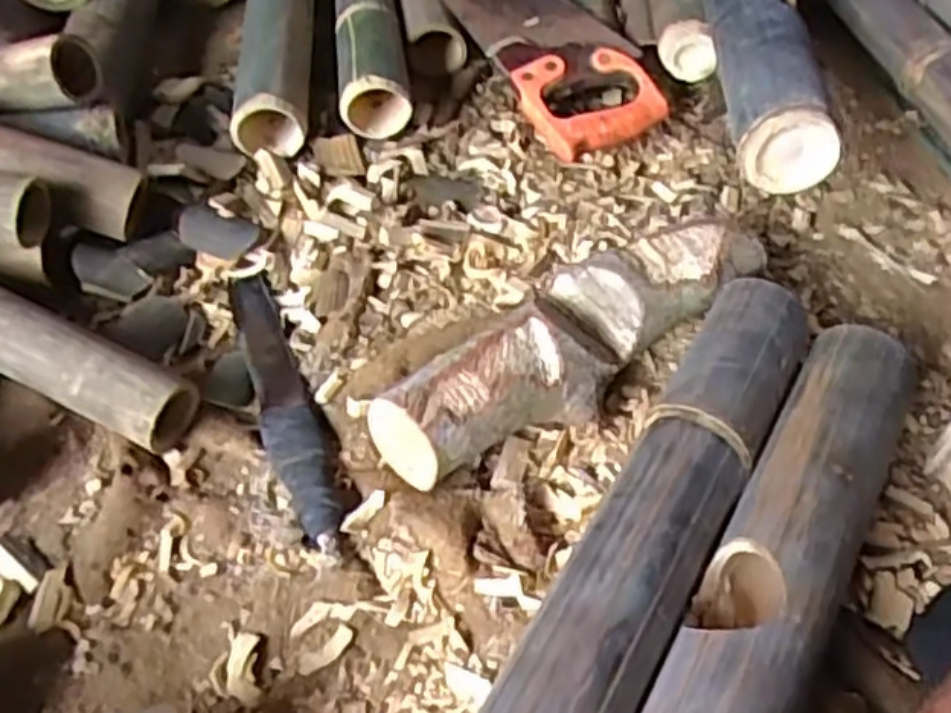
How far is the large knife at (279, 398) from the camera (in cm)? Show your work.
Edge pixels: (242, 277), (333, 551)
Real size across the line of sight ≈ 20.4 cm
Apparent size = √((333 - 242)² + (551 - 277)²) = 289 px
Focal length ≈ 920 px
Depth = focal length × real size / apparent size = 920 × 20.4 / 289 = 64.9 cm
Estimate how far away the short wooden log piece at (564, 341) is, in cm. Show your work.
Edge pixels: (393, 472), (739, 230)
Real size across the line of sight ≈ 30.6 cm
Apparent size = √((739 - 393)² + (472 - 230)²) = 422 px
Depth = focal length × real size / apparent size = 920 × 30.6 / 422 = 66.7 cm
